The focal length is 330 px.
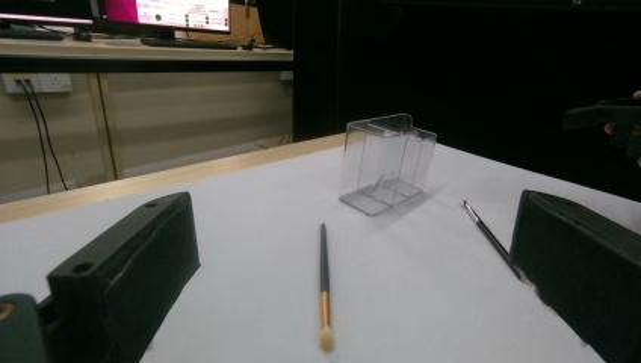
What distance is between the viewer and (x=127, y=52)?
120.9 cm

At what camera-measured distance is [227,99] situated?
1652 mm

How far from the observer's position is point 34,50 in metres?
1.00

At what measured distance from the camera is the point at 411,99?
1244mm

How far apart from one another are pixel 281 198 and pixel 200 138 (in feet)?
4.44

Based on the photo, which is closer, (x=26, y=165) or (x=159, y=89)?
(x=26, y=165)

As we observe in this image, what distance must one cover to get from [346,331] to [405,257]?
0.12m

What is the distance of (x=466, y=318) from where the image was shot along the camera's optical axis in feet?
0.86

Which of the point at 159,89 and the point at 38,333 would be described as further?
the point at 159,89

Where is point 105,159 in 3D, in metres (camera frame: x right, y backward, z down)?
(-0.887, -1.338, -0.092)

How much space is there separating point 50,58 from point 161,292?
3.433 ft

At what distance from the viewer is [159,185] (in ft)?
1.50

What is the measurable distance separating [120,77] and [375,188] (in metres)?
1.30

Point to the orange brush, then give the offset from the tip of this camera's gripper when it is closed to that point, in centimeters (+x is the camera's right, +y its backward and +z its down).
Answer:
(324, 282), offset (-0.7, -15.9, 7.6)

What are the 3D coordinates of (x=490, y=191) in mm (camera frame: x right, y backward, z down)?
(257, -496, 14)

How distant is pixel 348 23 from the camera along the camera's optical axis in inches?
55.47

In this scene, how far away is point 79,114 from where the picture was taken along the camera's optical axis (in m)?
1.21
